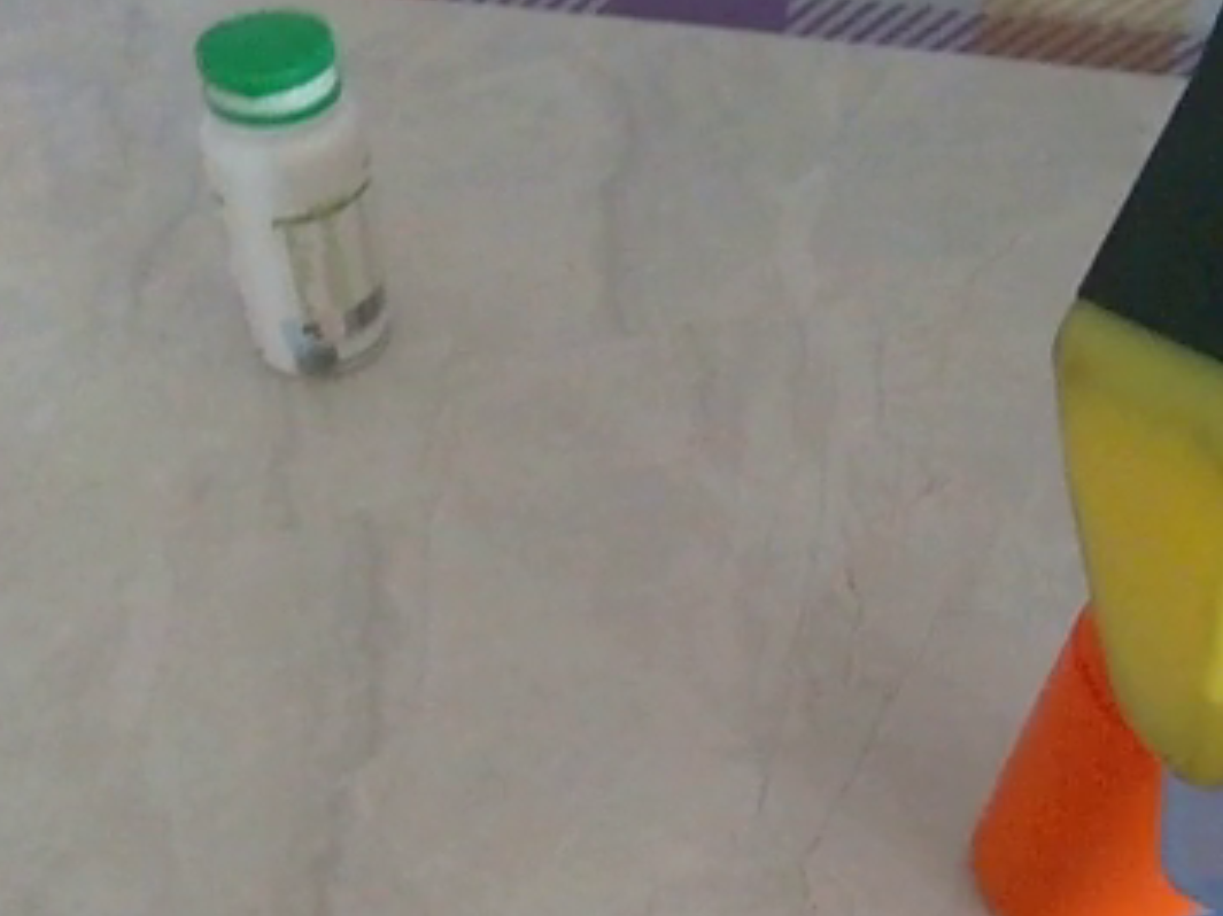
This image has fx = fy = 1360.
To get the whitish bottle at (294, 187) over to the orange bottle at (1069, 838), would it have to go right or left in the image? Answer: right
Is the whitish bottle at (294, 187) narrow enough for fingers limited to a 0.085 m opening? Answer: yes
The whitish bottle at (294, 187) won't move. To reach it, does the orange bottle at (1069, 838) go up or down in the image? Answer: up
